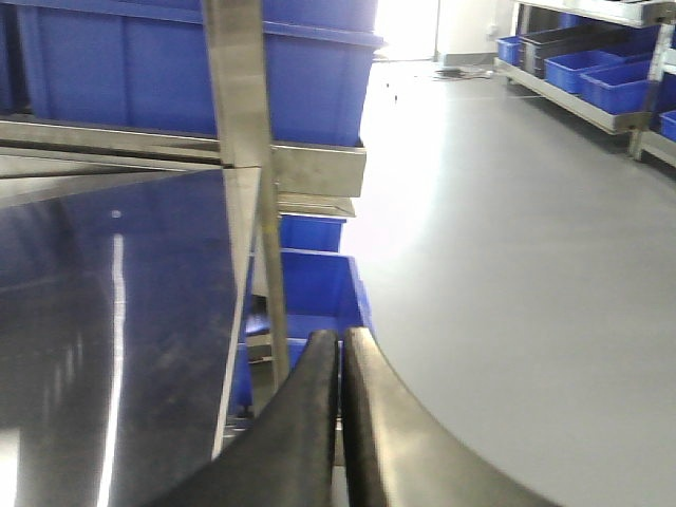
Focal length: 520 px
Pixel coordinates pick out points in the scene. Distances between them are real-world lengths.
### Can you measure the point at (231,148) to the point at (446,165)? Reply in plain English.
Estimated: 2.36 m.

### What distance is the point at (446,165) from the camera at? Reply in plain English.
Maybe 2.88 m.

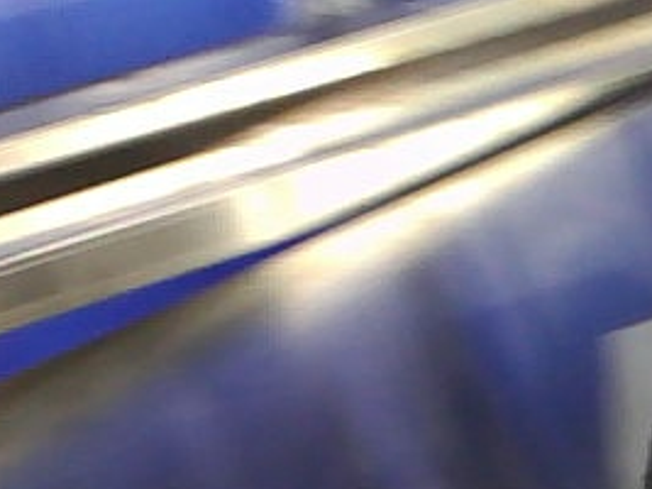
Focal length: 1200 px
### Can you measure the point at (433,130) to the point at (69,365)? Reply in plain English.
Estimated: 0.20 m.

### What distance is the point at (433,130) from the camera at? Reply in plain English.
Maybe 0.56 m.

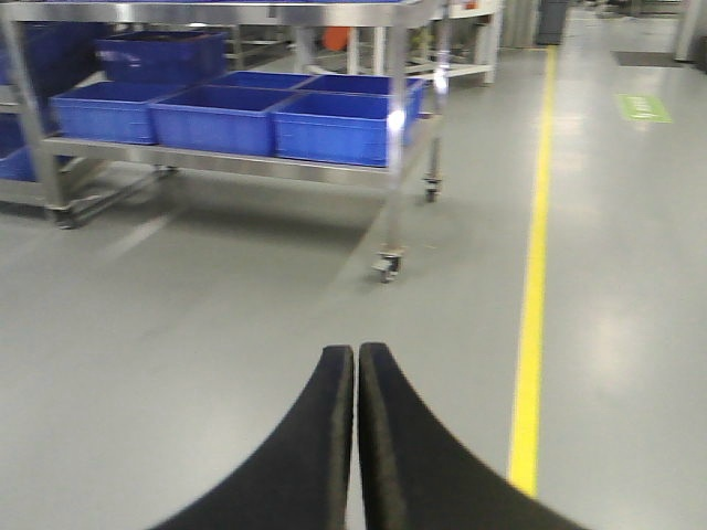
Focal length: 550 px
### Can you measure the point at (84,423) to the point at (211,134)? Reply in plain English.
Estimated: 1.05 m.

### What distance is the point at (211,134) from the camera at? Reply in plain English.
Maybe 1.98 m.

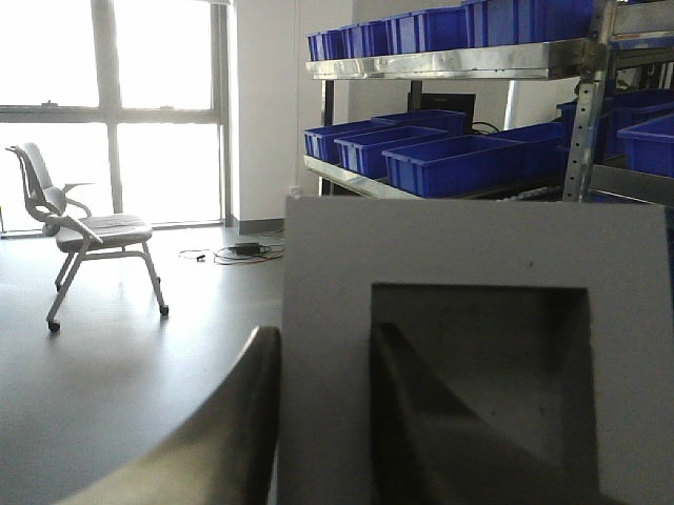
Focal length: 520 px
### Can you measure the point at (88,250) to the point at (394,27)? Reply in plain English.
Estimated: 1.76 m.

### What distance is the point at (444,227) from the camera at? Reply in plain English.
Maybe 0.11 m.

